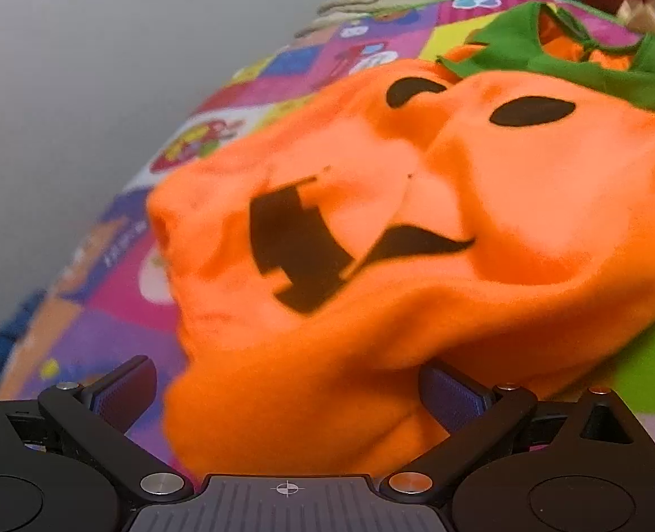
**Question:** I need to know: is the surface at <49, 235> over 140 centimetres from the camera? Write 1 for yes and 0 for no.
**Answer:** 0

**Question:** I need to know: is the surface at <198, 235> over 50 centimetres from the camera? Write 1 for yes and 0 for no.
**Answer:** 0

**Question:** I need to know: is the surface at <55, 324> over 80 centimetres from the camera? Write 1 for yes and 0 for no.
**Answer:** 0

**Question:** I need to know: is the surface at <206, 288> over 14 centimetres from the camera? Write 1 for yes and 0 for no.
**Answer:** 1

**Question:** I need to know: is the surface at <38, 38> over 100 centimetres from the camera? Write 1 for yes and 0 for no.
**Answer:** 0

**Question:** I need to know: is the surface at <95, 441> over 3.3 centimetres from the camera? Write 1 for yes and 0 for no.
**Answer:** 1

